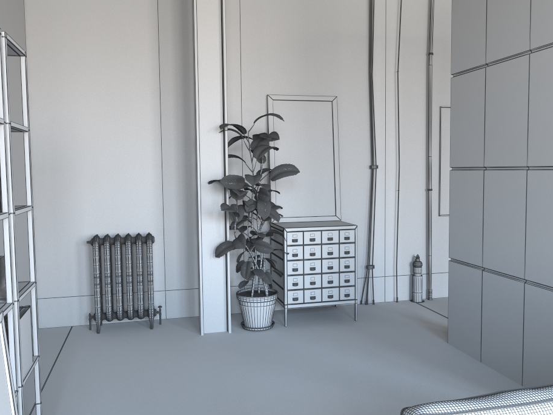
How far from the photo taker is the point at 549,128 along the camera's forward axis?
3607 mm

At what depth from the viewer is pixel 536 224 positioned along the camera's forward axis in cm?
374

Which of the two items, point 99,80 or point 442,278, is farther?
point 442,278

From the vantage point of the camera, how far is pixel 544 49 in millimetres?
3624

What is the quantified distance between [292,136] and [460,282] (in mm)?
2429

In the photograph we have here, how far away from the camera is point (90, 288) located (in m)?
5.68

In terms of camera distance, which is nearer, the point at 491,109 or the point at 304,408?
the point at 304,408

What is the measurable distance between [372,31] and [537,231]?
3.35 meters

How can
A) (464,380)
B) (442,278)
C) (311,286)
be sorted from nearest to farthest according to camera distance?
(464,380) < (311,286) < (442,278)

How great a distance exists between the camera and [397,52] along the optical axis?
6317 millimetres

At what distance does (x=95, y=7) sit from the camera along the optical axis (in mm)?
5512

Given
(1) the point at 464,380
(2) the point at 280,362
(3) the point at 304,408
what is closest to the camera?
(3) the point at 304,408

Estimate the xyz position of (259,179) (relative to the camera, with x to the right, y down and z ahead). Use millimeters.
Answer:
(-148, -249, 4698)

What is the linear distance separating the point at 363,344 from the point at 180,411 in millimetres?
1957

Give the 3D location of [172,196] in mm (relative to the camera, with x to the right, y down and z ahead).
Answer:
(-1124, -118, 5817)

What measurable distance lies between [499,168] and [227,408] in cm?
270

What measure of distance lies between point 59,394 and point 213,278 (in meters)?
1.81

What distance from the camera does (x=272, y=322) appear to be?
219 inches

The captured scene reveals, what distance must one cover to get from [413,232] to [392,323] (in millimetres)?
1371

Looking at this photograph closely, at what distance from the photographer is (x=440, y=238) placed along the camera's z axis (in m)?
6.61

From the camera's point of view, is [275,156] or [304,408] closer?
[304,408]

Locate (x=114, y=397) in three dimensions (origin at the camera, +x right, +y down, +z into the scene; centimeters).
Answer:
(-116, 136, 387)

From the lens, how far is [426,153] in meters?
6.49
